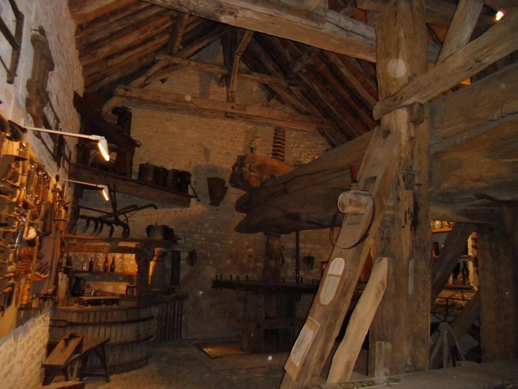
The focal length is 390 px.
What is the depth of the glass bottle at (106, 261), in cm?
702.3
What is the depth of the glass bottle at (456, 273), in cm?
653.9
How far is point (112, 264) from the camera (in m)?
7.074
